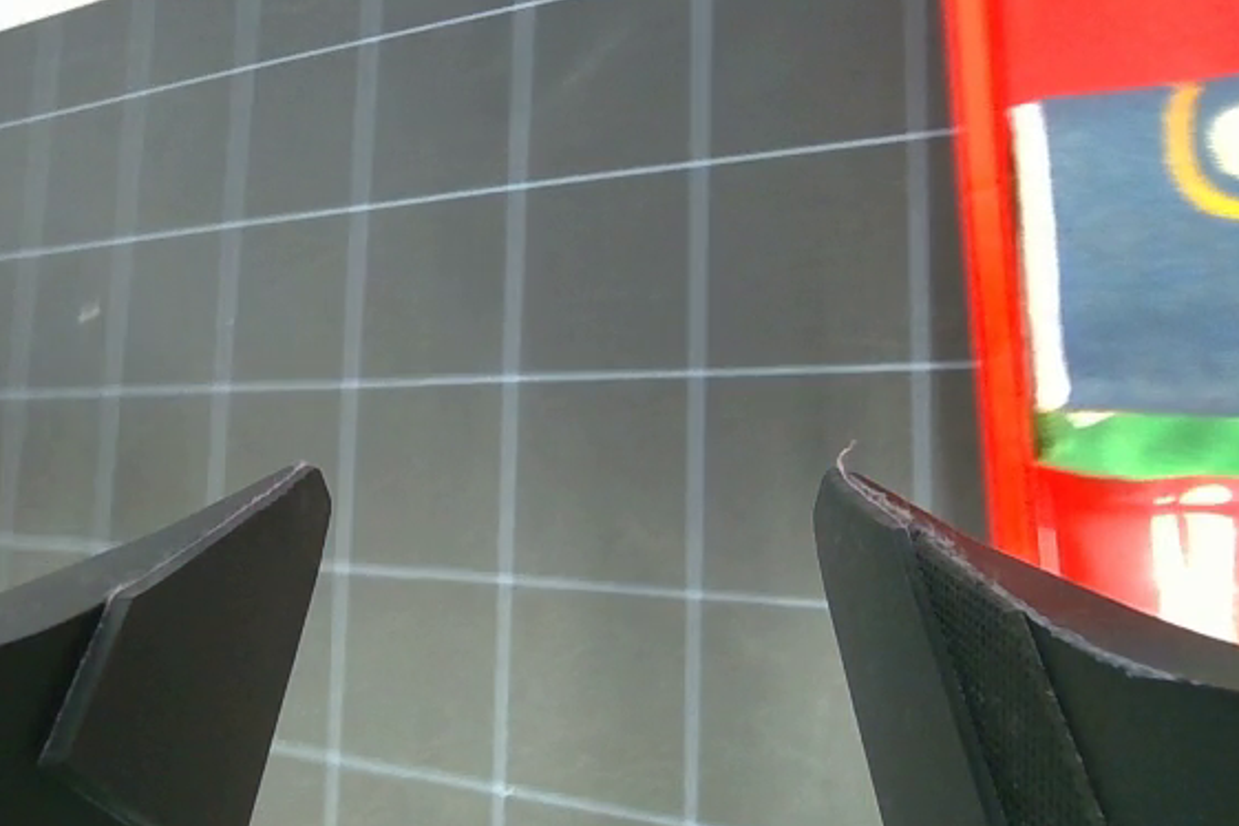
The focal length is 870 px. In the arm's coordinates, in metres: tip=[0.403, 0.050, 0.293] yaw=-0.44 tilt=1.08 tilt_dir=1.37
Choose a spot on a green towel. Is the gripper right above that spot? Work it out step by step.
Green towel: at (1092, 442)
Spot straight below the gripper: (822, 509)
Gap right in the image ≈ 0.108 m
Gap up in the image ≈ 0.024 m
Image right, in the arm's axes = (cos(yaw), sin(yaw)) = (cos(-0.44), sin(-0.44)) = (0.905, -0.426)
Image up, in the arm's axes = (-sin(yaw), cos(yaw)) = (0.426, 0.905)
Move = gap right × image right + gap up × image up = 0.108 × (0.905, -0.426) + 0.024 × (0.426, 0.905) = (0.108, -0.024) m
Goal = tip + move = (0.403, 0.050) + (0.108, -0.024) = (0.511, 0.026) m
Distance to move = √(0.108² + (-0.024)²) = 0.111 m
Lined up (within 0.02 m)? 0.111 ≥ 0.02, so no
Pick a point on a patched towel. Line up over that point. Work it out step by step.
Patched towel: at (1149, 186)
Spot straight below the gripper: (822, 509)
Gap right in the image ≈ 0.132 m
Gap up in the image ≈ 0.117 m
Image right, in the arm's axes = (cos(yaw), sin(yaw)) = (cos(-0.44), sin(-0.44)) = (0.905, -0.426)
Image up, in the arm's axes = (-sin(yaw), cos(yaw)) = (0.426, 0.905)
Move = gap right × image right + gap up × image up = 0.132 × (0.905, -0.426) + 0.117 × (0.426, 0.905) = (0.169, 0.050) m
Goal = tip + move = (0.403, 0.050) + (0.169, 0.050) = (0.572, 0.100) m
Distance to move = √(0.169² + 0.050²) = 0.176 m
Lined up before the move (within 0.02 m)? 0.176 ≥ 0.02, so no
